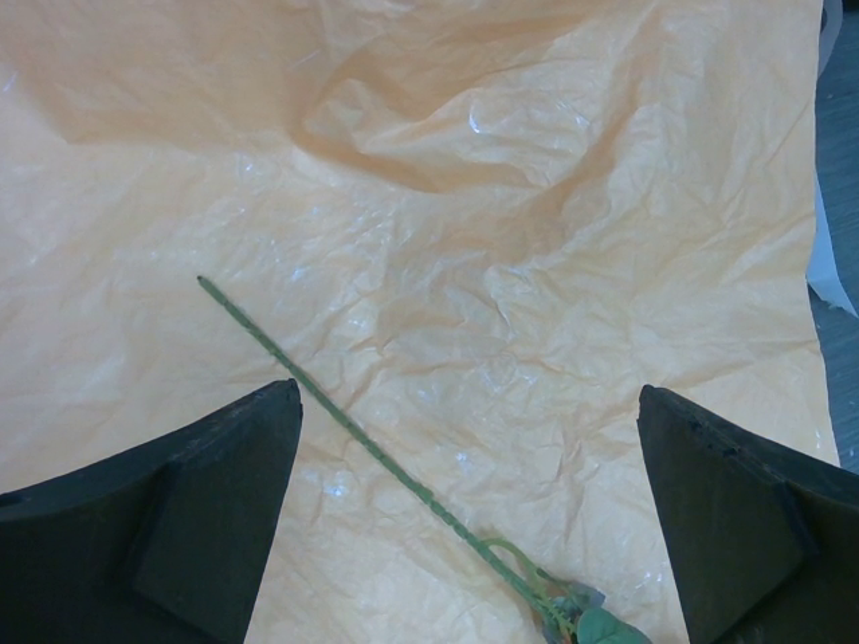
the green flower stem at [538, 603] distance (gripper tips) - 9 inches
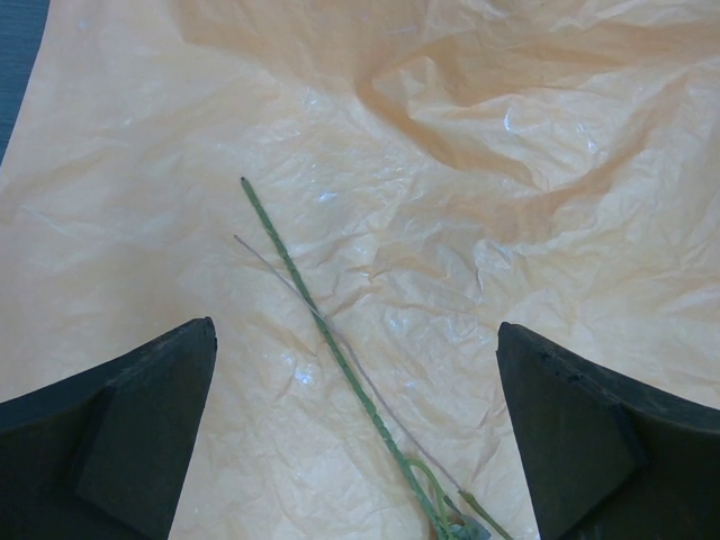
the orange paper at [516, 160] distance (gripper tips) - 10 inches
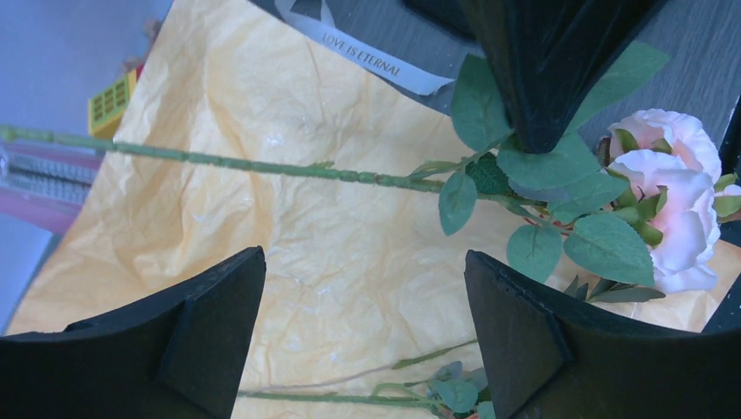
the green flower stem at [315, 170] distance (gripper tips) - 9 inches
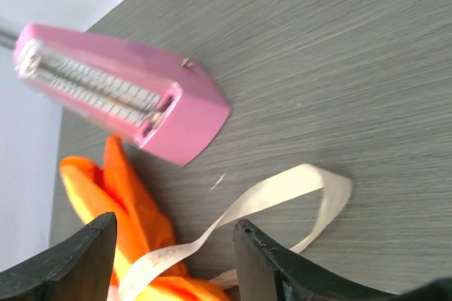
the limp cream ribbon at [304, 179] distance (gripper tips) - 7 inches
